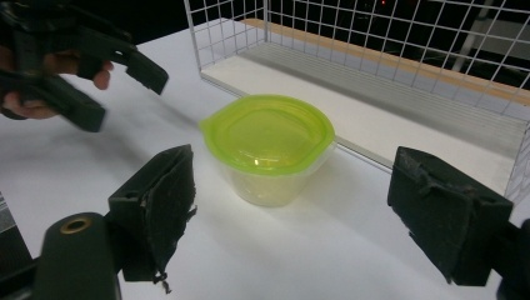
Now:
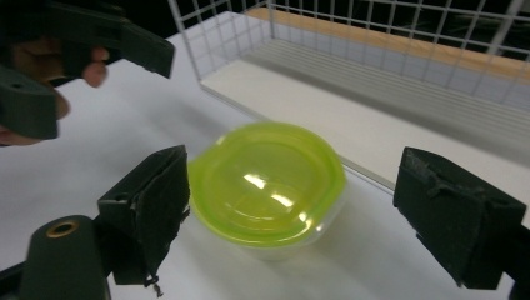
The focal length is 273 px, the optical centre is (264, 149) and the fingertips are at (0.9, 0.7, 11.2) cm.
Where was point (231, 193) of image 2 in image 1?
[239, 142]
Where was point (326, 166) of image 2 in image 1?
[319, 127]
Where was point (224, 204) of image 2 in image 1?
[234, 149]
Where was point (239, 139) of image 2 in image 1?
[246, 106]
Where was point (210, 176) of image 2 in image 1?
[222, 131]
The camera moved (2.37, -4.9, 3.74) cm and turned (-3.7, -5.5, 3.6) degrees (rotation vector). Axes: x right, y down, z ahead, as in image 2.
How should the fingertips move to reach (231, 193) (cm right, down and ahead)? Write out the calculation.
Match in image 1: (239, 142)
Lens distortion: small
Without the rotation = (239, 142) rotated by (3.7, 5.5, -3.6) degrees = (264, 125)
Parallax in y = 125 - 193 = -68 px
Pixels from centre = 125 - 149 = -24 px
Depth = (focal length * move down - pixels from centre * move ahead) / parallax = (273 * (-4.9) - (-24) * 3.74) / (-68) = (-1337.7 - (-89.76)) / (-68) = -1247.94 / (-68) = 18.4 cm
Right of the camera = (x - centre x) * depth / focal length = (231 - 264) * 18.4 / 273 = -2.2 cm
Down from the camera = (y - centre y) * depth / focal length = (193 - 149) * 18.4 / 273 = 3.0 cm
From the fingertips = (right, down, depth) - fingertips = (-2.2, 3.0, 18.4) - (0.9, 0.7, 11.2) = (-3.1, 2.3, 7.2) cm
If I closed now, would that point be between the fingertips? no
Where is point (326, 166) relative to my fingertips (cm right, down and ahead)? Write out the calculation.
Match in image 1: (319, 127)
Lens distortion: small
Without the rotation = (319, 127) rotated by (3.7, 5.5, -3.6) degrees = (345, 104)
Parallax in y = 104 - 166 = -62 px
Pixels from centre = 104 - 149 = -45 px
Depth = (focal length * move down - pixels from centre * move ahead) / parallax = (273 * (-4.9) - (-45) * 3.74) / (-62) = (-1337.7 - (-168.3)) / (-62) = -1169.4 / (-62) = 18.9 cm
Right of the camera = (x - centre x) * depth / focal length = (326 - 264) * 18.9 / 273 = 4.3 cm
Down from the camera = (y - centre y) * depth / focal length = (166 - 149) * 18.9 / 273 = 1.2 cm
From the fingertips = (right, down, depth) - fingertips = (4.3, 1.2, 18.9) - (0.9, 0.7, 11.2) = (3.4, 0.5, 7.7) cm
If I closed now, would that point be between the fingertips? no
